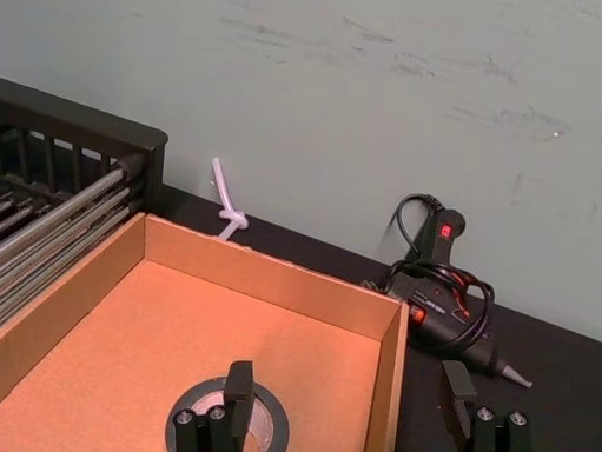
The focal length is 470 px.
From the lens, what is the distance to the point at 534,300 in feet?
1.30

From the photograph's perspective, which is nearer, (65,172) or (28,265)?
(28,265)

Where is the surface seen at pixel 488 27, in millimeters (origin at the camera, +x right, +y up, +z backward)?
(128, 136, -311)

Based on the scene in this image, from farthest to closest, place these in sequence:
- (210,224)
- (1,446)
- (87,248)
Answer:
(210,224), (87,248), (1,446)

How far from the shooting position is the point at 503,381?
12.60 inches

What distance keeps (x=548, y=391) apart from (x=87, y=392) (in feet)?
0.99

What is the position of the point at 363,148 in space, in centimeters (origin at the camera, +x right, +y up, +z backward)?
(5.1, 6.3, -37.9)

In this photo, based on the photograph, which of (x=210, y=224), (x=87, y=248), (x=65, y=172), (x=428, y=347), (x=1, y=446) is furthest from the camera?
(x=210, y=224)

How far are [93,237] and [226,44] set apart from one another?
18.5 centimetres

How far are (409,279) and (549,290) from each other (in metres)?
0.15

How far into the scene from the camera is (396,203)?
39.2 centimetres

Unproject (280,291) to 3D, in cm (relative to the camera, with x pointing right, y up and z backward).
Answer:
(-1.4, -4.7, -33.2)

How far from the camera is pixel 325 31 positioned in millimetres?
346

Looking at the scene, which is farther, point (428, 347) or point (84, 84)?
point (84, 84)

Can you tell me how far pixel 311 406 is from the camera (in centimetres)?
27.4

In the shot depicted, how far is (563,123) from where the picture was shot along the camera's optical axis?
12.73 inches

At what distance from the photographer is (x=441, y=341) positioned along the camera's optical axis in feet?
1.03

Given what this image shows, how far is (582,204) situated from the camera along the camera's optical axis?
0.35 metres

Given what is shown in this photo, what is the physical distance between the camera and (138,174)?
0.32m

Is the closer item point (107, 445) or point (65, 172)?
point (107, 445)

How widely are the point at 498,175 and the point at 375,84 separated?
120mm

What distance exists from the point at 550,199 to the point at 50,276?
1.144 ft

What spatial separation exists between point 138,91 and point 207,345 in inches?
9.67
